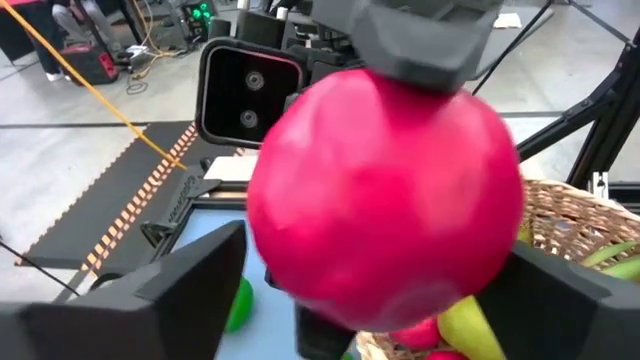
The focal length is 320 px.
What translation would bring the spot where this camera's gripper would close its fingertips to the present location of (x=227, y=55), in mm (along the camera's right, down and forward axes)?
(-53, -77, 37)

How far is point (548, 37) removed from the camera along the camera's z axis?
305.3 centimetres

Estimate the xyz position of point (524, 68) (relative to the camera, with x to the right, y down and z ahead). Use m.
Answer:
(1.683, -0.956, 2.671)

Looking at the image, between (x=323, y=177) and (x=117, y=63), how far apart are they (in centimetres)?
448.2

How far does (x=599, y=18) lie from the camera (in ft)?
10.568

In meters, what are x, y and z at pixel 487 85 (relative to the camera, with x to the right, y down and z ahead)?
(1.307, -0.773, 2.547)

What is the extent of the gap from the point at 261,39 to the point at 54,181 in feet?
9.532

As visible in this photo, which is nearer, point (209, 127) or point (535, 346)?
point (535, 346)

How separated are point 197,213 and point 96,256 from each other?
1.471 m

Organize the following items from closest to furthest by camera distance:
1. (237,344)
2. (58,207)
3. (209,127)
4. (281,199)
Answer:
(281,199) < (209,127) < (237,344) < (58,207)

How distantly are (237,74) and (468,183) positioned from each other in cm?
12.4

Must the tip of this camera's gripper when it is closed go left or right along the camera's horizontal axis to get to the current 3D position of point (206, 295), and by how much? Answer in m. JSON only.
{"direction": "left", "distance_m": 0.038}

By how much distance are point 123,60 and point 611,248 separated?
4448 mm

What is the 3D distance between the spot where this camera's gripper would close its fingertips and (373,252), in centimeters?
5.1

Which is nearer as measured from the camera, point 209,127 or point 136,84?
point 209,127

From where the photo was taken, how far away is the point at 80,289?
1.598 metres

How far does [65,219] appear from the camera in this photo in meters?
2.005

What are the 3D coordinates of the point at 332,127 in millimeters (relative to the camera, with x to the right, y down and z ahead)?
(2, -11, 62)

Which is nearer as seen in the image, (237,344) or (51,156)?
(237,344)

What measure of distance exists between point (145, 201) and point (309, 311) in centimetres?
225.0

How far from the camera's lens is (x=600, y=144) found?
46.8cm

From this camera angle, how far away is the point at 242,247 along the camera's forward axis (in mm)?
103

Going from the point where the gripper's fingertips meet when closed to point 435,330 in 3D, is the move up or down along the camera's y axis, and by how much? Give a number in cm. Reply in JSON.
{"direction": "down", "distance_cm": 15.6}

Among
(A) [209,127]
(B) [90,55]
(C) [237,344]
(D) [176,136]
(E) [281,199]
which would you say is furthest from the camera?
(B) [90,55]

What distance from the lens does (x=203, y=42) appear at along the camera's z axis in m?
4.196

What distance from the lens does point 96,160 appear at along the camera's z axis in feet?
8.082

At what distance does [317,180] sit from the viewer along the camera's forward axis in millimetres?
61
